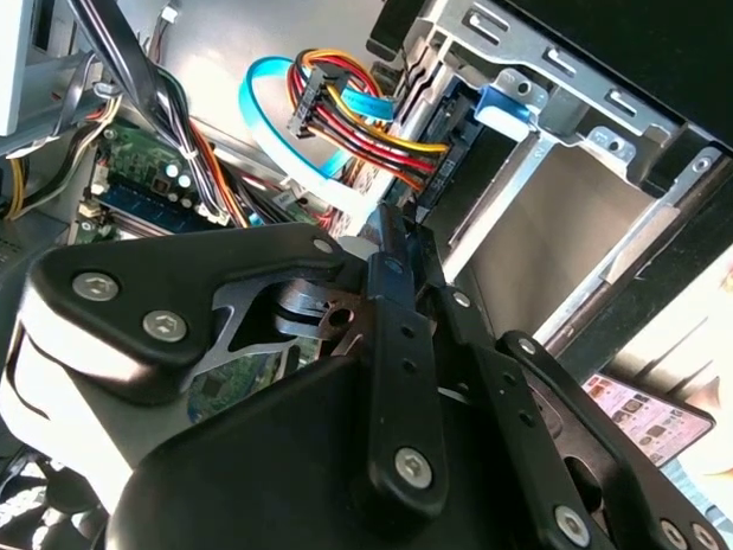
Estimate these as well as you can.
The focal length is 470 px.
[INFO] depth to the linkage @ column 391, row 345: 87 millimeters
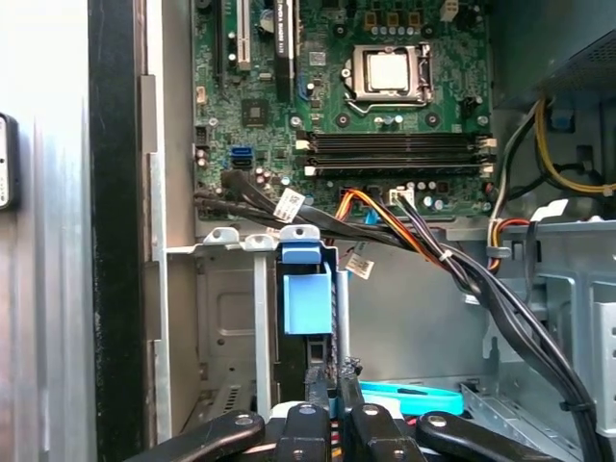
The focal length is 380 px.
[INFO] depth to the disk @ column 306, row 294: 166 millimeters
